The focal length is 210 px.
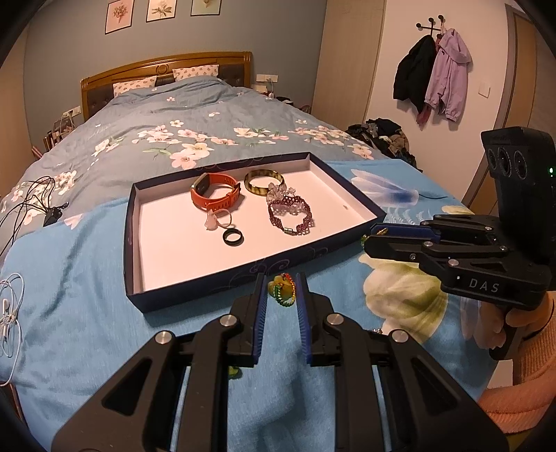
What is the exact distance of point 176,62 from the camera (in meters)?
1.406

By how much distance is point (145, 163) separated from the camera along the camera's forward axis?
435mm

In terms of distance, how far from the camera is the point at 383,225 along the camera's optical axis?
0.530 feet

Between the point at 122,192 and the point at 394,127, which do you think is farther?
the point at 394,127

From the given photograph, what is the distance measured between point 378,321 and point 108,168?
2.096 ft

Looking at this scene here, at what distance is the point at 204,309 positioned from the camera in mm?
169

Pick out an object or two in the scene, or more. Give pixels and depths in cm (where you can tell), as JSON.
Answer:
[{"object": "orange watch", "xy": [214, 195]}, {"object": "black ring", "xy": [233, 237]}, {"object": "beaded charm", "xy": [283, 289], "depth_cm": 12.0}, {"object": "gold bangle", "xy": [264, 179]}, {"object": "purple beaded bracelet", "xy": [290, 219]}, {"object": "tray", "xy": [257, 275]}]

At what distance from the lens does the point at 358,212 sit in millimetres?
296

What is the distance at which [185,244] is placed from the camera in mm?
220

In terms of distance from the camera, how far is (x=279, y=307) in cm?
18.0

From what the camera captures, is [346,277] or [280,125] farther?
[280,125]

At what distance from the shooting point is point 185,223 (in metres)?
0.243

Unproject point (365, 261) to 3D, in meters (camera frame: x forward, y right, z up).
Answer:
(0.229, 0.097, -0.043)

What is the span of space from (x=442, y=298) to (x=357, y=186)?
23.5cm

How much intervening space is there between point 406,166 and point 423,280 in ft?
1.267

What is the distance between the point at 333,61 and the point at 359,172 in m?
2.278

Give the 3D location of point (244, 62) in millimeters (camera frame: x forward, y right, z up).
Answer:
(1704, -364, 1656)

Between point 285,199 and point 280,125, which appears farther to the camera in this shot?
point 280,125
